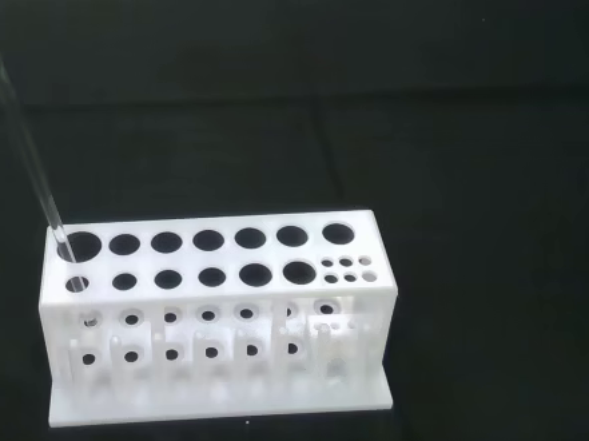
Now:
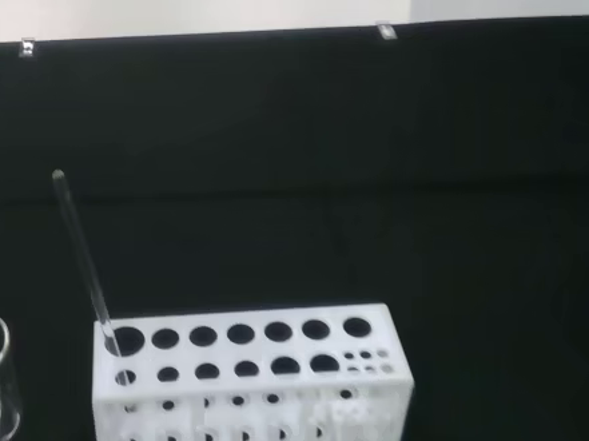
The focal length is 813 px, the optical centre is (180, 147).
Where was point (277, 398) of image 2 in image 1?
[250, 313]
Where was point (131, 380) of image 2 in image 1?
[83, 287]
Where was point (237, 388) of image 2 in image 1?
[200, 296]
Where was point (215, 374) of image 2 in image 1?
[177, 282]
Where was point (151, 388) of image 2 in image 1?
[105, 295]
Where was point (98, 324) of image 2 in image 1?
[50, 229]
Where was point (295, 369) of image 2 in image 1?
[267, 277]
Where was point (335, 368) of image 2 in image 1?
[311, 276]
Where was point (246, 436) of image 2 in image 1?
[213, 351]
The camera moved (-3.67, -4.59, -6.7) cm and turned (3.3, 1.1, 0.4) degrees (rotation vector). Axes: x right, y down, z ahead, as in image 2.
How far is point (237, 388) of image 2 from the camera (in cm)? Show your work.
In image 1: (200, 296)
Lens distortion: small
Corrected for the turn = (200, 296) rotated by (-3.3, -1.1, -0.4) degrees = (186, 345)
Parallax in x = 186 - 237 = -51 px
Pixels from centre = 186 - 180 = 6 px
Depth = (focal length × move right - pixels from centre × move ahead) / parallax = (813 × (-3.67) - 6 × (-6.7)) / (-51) = (-2983.71 - (-40.2)) / (-51) = -2943.51 / (-51) = 57.7 cm
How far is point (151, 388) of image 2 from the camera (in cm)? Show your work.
In image 1: (105, 295)
Lens distortion: small
Corrected for the turn = (105, 295) rotated by (-3.3, -1.1, -0.4) degrees = (89, 345)
Parallax in x = 89 - 151 = -62 px
Pixels from centre = 89 - 180 = -91 px
Depth = (focal length × move right - pixels from centre × move ahead) / parallax = (813 × (-3.67) - (-91) × (-6.7)) / (-62) = (-2983.71 - 609.7) / (-62) = -3593.41 / (-62) = 58.0 cm
